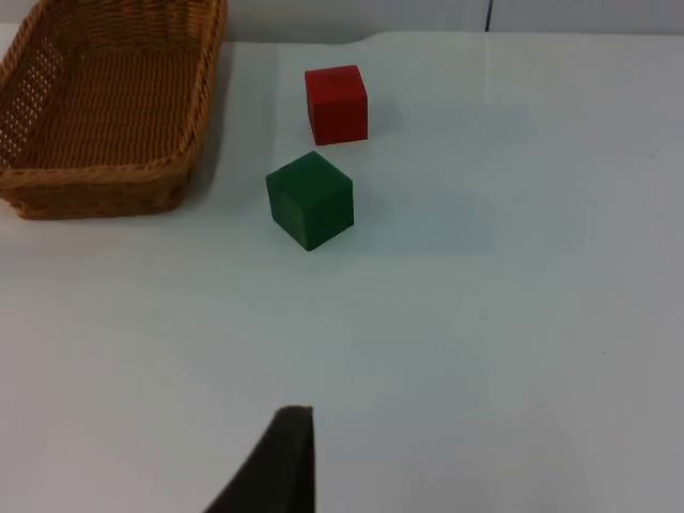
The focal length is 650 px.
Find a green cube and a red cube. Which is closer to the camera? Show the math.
Green cube: at (310, 191), depth ≈ 49.9 cm
Red cube: at (336, 90), depth ≈ 57.9 cm
Comparison: 49.9 < 57.9
Closer to the camera: green cube
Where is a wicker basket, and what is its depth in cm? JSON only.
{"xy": [108, 79], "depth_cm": 66.6}
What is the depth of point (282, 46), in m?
0.718
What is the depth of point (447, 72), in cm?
67.7
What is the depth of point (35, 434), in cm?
42.7
